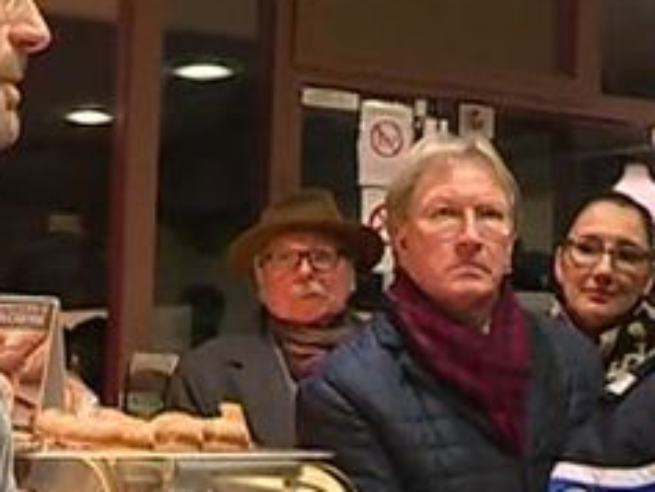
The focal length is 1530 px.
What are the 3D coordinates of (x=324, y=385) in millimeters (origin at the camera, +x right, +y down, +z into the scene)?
(-3, 175, 1921)

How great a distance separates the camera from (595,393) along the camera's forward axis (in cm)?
210

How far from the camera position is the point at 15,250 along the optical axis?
302 cm

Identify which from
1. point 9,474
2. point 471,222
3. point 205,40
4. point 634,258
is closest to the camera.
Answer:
point 9,474

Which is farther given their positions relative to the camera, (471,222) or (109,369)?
(109,369)

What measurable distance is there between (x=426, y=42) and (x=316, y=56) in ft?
1.08

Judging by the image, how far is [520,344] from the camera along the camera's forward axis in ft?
6.64

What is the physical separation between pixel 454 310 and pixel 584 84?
165 centimetres

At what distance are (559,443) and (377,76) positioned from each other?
4.97ft

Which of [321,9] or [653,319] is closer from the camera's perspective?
[653,319]

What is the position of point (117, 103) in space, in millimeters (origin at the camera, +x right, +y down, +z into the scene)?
(-415, -282, 3098)

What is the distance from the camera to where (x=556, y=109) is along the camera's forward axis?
3515 millimetres

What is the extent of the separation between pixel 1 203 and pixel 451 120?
40.7 inches

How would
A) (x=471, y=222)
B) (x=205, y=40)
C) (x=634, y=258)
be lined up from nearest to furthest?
(x=471, y=222) < (x=634, y=258) < (x=205, y=40)

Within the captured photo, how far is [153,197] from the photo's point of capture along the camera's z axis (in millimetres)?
3206

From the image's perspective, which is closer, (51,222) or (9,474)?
(9,474)

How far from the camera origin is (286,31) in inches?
128

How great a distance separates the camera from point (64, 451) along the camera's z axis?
1.97 meters

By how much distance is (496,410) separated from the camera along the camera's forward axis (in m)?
1.94

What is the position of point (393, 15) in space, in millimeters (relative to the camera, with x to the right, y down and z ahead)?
(146, -505, 3363)

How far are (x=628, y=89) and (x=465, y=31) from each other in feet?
1.32

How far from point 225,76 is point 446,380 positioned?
1522 mm

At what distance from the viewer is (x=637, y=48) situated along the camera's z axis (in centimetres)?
329
